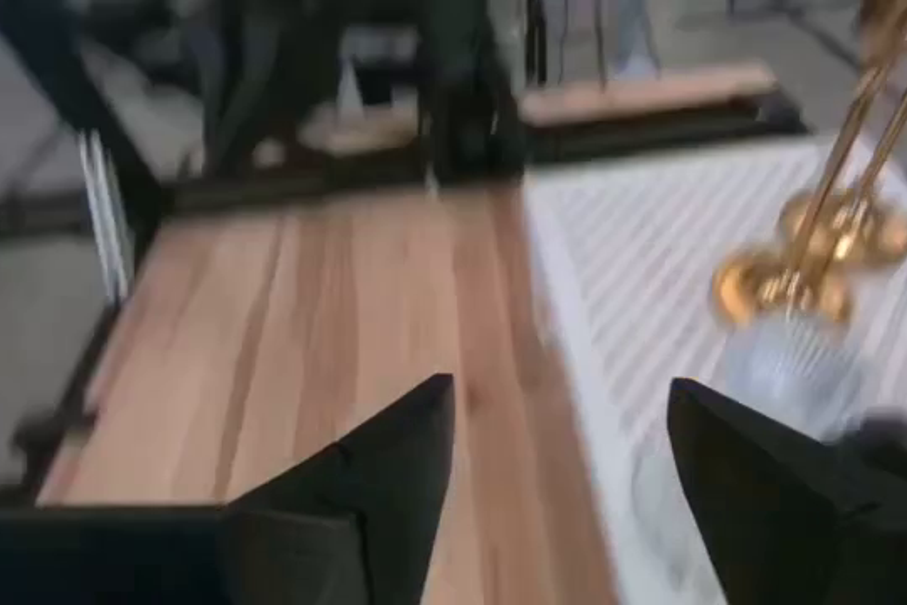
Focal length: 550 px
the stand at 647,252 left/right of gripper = right
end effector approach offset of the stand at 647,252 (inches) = 7.9
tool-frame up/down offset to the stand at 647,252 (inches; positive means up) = -0.9
